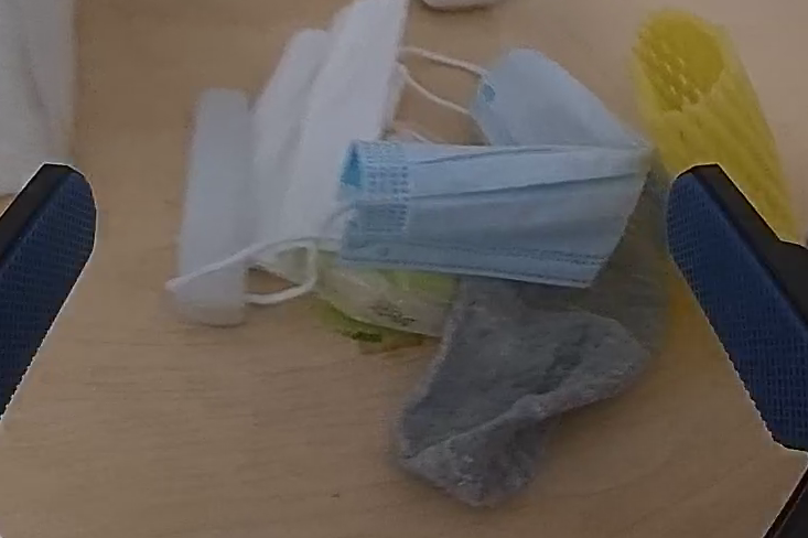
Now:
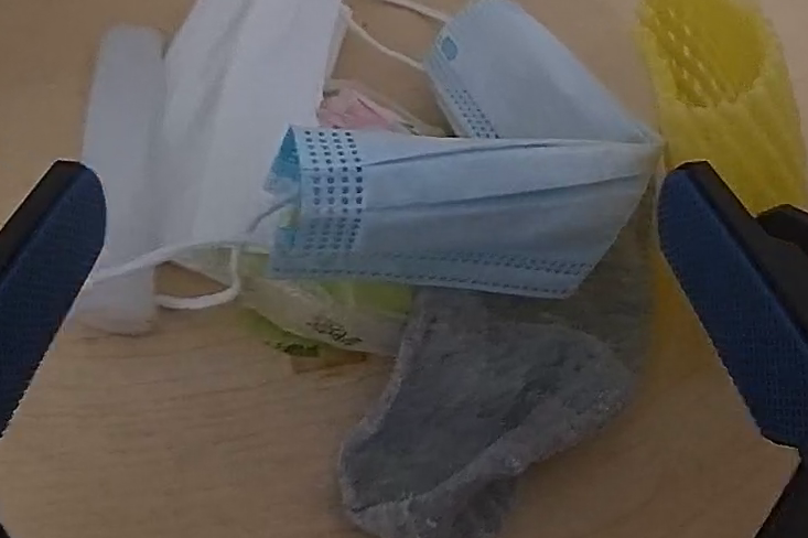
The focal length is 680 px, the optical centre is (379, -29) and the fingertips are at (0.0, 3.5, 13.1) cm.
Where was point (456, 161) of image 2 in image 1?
[481, 161]
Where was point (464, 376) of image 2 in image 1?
[500, 350]
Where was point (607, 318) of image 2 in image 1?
[627, 309]
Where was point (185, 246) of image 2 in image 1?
[266, 245]
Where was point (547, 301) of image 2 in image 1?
[570, 290]
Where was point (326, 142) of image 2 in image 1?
[380, 150]
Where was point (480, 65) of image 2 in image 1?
[512, 104]
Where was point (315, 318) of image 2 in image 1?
[376, 301]
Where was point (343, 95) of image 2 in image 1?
[400, 133]
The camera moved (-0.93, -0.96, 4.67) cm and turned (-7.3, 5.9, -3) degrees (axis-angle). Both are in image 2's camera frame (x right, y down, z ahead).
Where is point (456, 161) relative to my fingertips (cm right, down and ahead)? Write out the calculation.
Match in image 1: (481, 161)
Lens distortion: small
Corrected for the turn = (481, 161) rotated by (7.3, -5.9, 3) degrees = (401, 72)
Shift in y = 72 − 161 = -89 px
Pixels from centre = 72 − (-29) = 101 px
Depth = (focal length × move down − pixels from centre × move ahead) / shift = (680 × (-0.96) − 101 × 4.67) / (-89) = (-652.8 − 471.67) / (-89) = -1124.47 / (-89) = 12.6 cm
Right of the camera = (x − centre x) × depth / focal length = (456 − 379) × 12.6 / 680 = 1.4 cm
Down from the camera = (y − centre y) × depth / focal length = (161 − (-29)) × 12.6 / 680 = 3.5 cm
From the fingertips = (right, down, depth) − fingertips = (1.4, 3.5, 12.6) − (0.0, 3.5, 13.1) = (1.4, 0.0, -0.5) cm
Is that point where the fingertips would close? yes
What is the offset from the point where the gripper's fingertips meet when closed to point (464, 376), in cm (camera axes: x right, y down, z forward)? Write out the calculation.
Match in image 1: (500, 350)
Lens distortion: large, but it has little effect on this depth
Corrected for the turn = (500, 350) rotated by (7.3, -5.9, 3) degrees = (407, 244)
Shift in y = 244 − 376 = -132 px
Pixels from centre = 244 − (-29) = 273 px
Depth = (focal length × move down − pixels from centre × move ahead) / shift = (680 × (-0.96) − 273 × 4.67) / (-132) = (-652.8 − 1274.91) / (-132) = -1927.71 / (-132) = 14.6 cm
Right of the camera ≈ 2.1 cm
Down from the camera ≈ 10.1 cm
From the fingertips = (right, down, depth) − fingertips = (2.1, 10.1, 14.6) − (0.0, 3.5, 13.1) = (2.1, 6.6, 1.5) cm
Is that point where the fingertips would close? no
